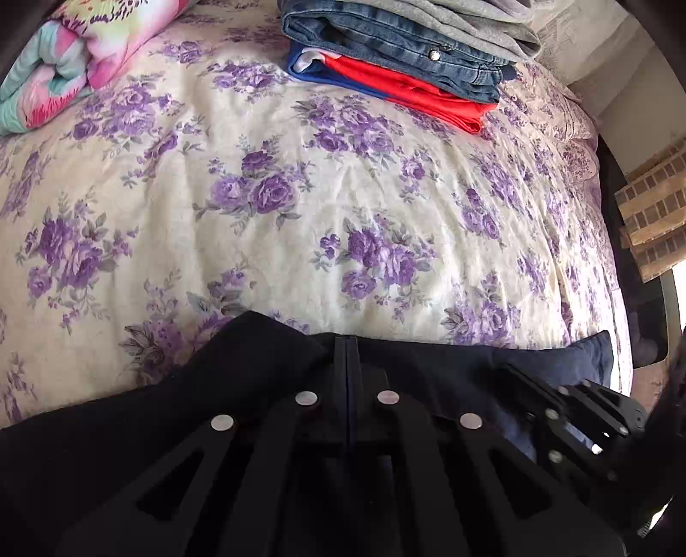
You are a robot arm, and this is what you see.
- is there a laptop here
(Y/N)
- N
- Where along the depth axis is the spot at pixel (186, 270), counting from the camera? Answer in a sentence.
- The depth is 10cm.
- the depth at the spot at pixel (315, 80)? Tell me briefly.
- Close to 16cm.
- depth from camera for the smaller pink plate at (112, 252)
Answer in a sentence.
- I can't see the smaller pink plate here.
